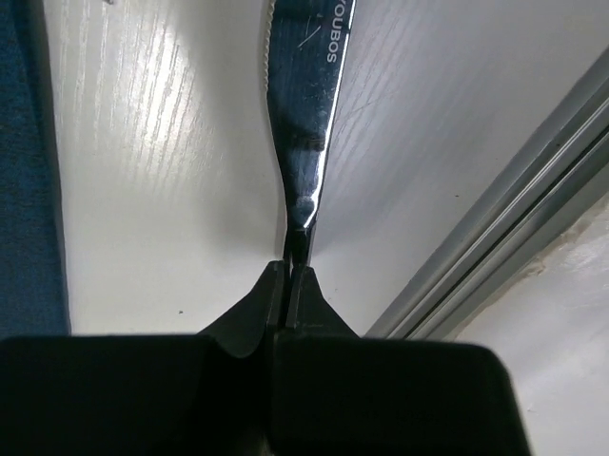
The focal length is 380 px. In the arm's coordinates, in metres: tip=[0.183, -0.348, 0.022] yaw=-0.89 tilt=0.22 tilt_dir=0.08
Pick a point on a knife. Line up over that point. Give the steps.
Knife: at (306, 114)
Spot straight below the gripper: (287, 256)
Offset right in the image ≈ 0.007 m
Offset up in the image ≈ 0.065 m
Image right, in the arm's axes = (cos(yaw), sin(yaw)) = (cos(-0.89), sin(-0.89)) = (0.629, -0.777)
Image up, in the arm's axes = (-sin(yaw), cos(yaw)) = (0.777, 0.629)
Move = offset right * image right + offset up * image up = 0.007 * (0.629, -0.777) + 0.065 * (0.777, 0.629) = (0.055, 0.035) m
Target = tip + move = (0.183, -0.348) + (0.055, 0.035) = (0.238, -0.313) m
Length of the move = sqrt(0.055^2 + 0.035^2) = 0.065 m
Lined up before the move (within 0.02 m)? 0.065 >= 0.02, so no
